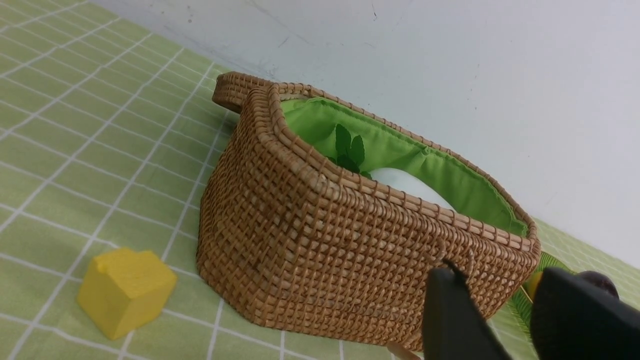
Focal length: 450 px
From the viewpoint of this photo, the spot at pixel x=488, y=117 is 75.8 centimetres away.
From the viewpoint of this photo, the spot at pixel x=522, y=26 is 68.3 centimetres away.
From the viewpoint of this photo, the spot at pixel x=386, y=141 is 43.0 centimetres away.
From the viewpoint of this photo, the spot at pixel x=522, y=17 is 67.6 centimetres away.
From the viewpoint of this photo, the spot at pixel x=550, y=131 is 77.4 centimetres away.
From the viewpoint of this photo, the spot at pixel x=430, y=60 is 70.5 centimetres away.
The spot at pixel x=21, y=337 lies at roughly 22.4 centimetres from the camera.
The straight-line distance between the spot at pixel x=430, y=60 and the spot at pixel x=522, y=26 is 14.1 centimetres.
